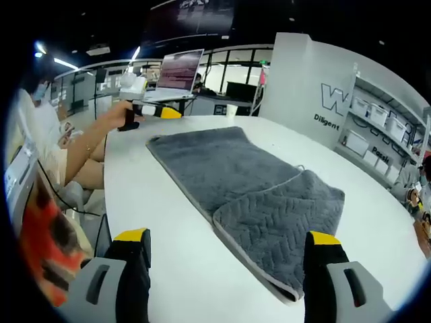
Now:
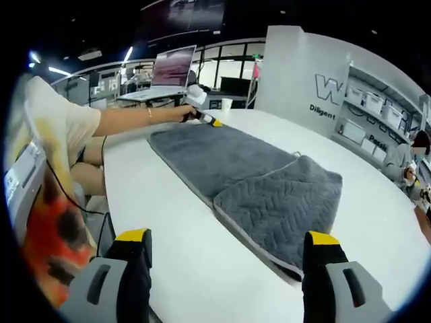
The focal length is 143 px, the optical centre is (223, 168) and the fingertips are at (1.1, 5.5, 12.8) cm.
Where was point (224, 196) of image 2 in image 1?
[224, 210]
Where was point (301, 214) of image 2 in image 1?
[300, 232]
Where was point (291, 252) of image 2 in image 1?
[287, 272]
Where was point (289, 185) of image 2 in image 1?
[291, 202]
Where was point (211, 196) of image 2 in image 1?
[210, 211]
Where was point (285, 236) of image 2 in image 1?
[282, 255]
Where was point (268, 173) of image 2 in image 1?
[270, 188]
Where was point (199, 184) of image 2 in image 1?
[199, 196]
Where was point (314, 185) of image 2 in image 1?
[316, 202]
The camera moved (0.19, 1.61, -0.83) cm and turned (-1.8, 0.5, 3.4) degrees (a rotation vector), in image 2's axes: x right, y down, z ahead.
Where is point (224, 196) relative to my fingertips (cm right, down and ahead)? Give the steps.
In image 1: (224, 210)
Lens distortion: too large to triangulate
Depth by eye ≈ 23.5 cm
Right of the camera = (x - centre x) * depth / focal length = (224 - 223) * 23.5 / 143 = 0.2 cm
Down from the camera = (y - centre y) * depth / focal length = (196 - 168) * 23.5 / 143 = 4.6 cm
Offset = (right, down, depth) - fingertips = (0.2, 4.6, 23.5) - (1.1, 5.5, 12.8) = (-0.9, -0.9, 10.7) cm
Between the fingers? no
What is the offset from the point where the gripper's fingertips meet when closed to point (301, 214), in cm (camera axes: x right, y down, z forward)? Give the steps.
In image 1: (300, 232)
Lens distortion: too large to triangulate
Depth by eye ≈ 21.4 cm
Right of the camera ≈ 13.7 cm
Down from the camera ≈ 8.1 cm
Offset = (right, down, depth) - fingertips = (13.7, 8.1, 21.4) - (1.1, 5.5, 12.8) = (12.6, 2.6, 8.6) cm
Between the fingers? no
